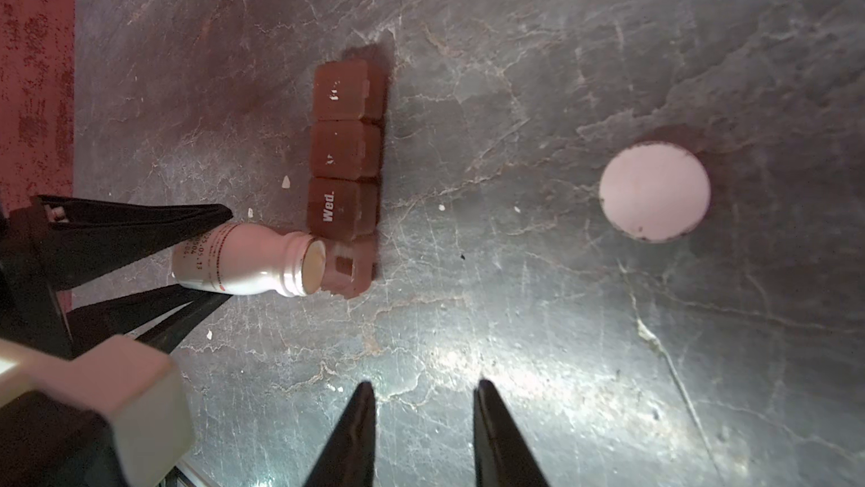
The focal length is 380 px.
**Question:** What's the camera depth reading for the white bottle near 239,260 in inches? Answer in JSON.
**Answer:** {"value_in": 7.2}

**Question:** What's the camera depth reading for the thick white round tablet in inches? Answer in JSON.
**Answer:** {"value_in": 5.0}

**Question:** how long is the white bottle near 239,260 actually, not in the image
Use inches. Answer in JSON.
**Answer:** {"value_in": 3.0}

**Question:** How far does the thick white round tablet near 656,182 sit from the white bottle near 239,260 in inches? Answer in JSON.
**Answer:** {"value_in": 7.0}

